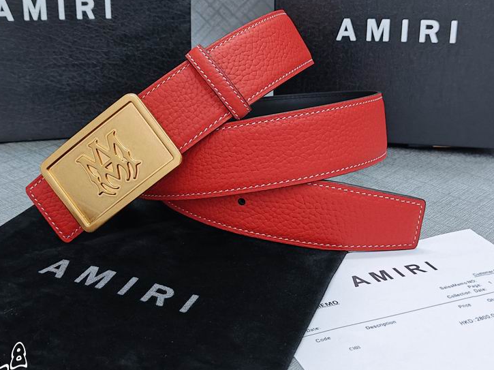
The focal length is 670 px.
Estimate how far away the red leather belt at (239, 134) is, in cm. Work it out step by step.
Edge pixels: (26, 188), (424, 201)
Actual size ≈ 22.7 cm
Size in the image = √((424 − 26)² + (201 − 188)²) = 398 px
Distance from the camera = focal length × actual size / size in the image = 670 × 22.7 / 398 = 38.2 cm
